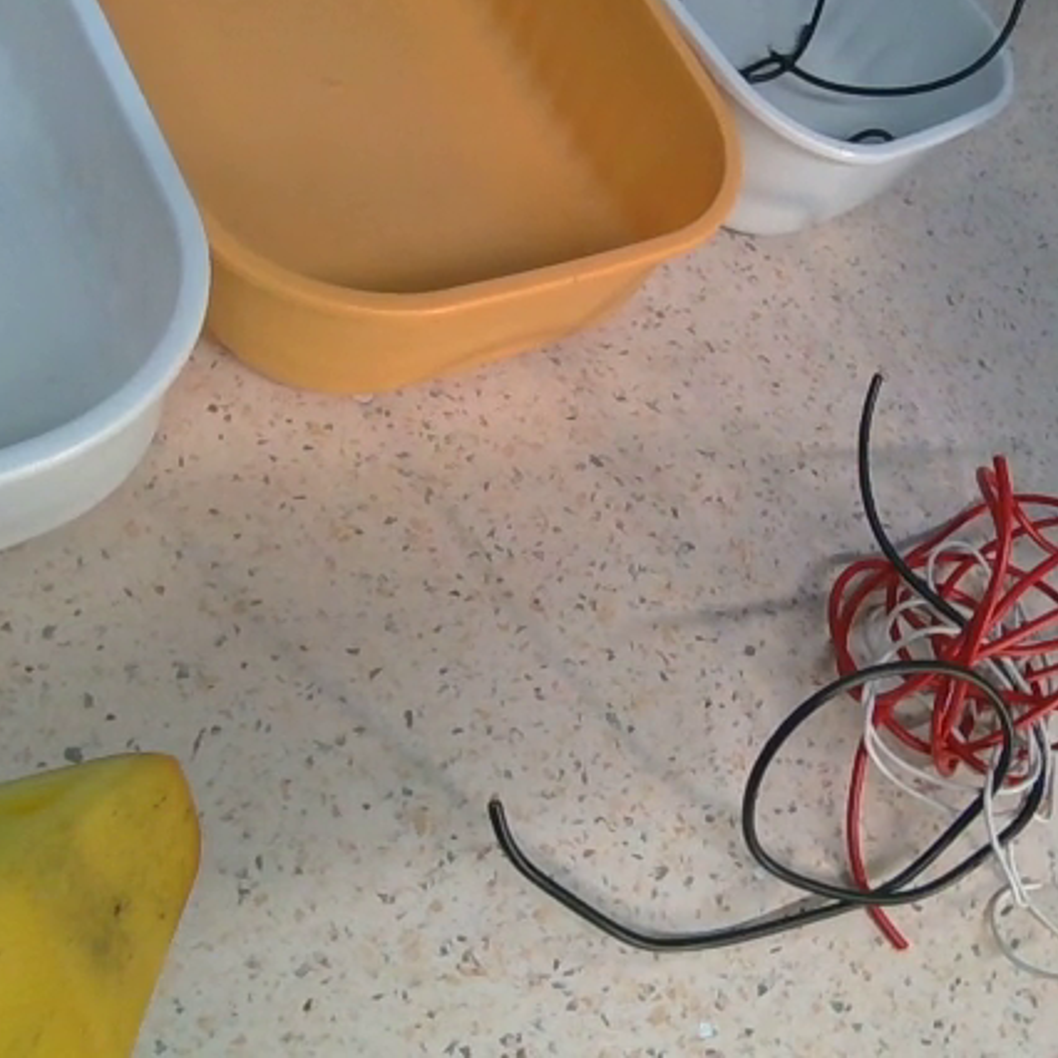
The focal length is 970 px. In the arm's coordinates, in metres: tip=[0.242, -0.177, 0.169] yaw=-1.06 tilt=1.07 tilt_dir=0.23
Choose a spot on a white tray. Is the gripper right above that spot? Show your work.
White tray: at (36, 257)
Where the gripper would land: (358, 931)
Offset right in the image ≈ -0.108 m
Offset up in the image ≈ 0.152 m
Image right, in the arm's axes = (cos(yaw), sin(yaw)) = (cos(-1.06), sin(-1.06)) = (0.489, -0.872)
Image up, in the arm's axes = (-sin(yaw), cos(yaw)) = (0.872, 0.489)
Move = offset right × image right + offset up × image up = -0.108 × (0.489, -0.872) + 0.152 × (0.872, 0.489) = (0.080, 0.169) m
New position = tip + move = (0.242, -0.177) + (0.080, 0.169) = (0.322, -0.008) m
Distance to move = √(0.080² + 0.169²) = 0.187 m
Lined up (within 0.02 m)? 0.187 ≥ 0.02, so no
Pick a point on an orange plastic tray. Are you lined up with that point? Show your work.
Orange plastic tray: at (443, 125)
Where the gripper would land: (358, 931)
Offset right in the image ≈ -0.014 m, after correcting for the viewing angle (in raw pixels, the point is right of the landing spot)
Offset up in the image ≈ 0.247 m
Image right, in the arm's axes = (cos(yaw), sin(yaw)) = (cos(-1.06), sin(-1.06)) = (0.489, -0.872)
Image up, in the arm's axes = (-sin(yaw), cos(yaw)) = (0.872, 0.489)
Move = offset right × image right + offset up × image up = -0.014 × (0.489, -0.872) + 0.247 × (0.872, 0.489) = (0.209, 0.133) m
New position = tip + move = (0.242, -0.177) + (0.209, 0.133) = (0.451, -0.044) m
Distance to move = √(0.209² + 0.133²) = 0.248 m
Lined up (within 0.02 m)? 0.248 ≥ 0.02, so no
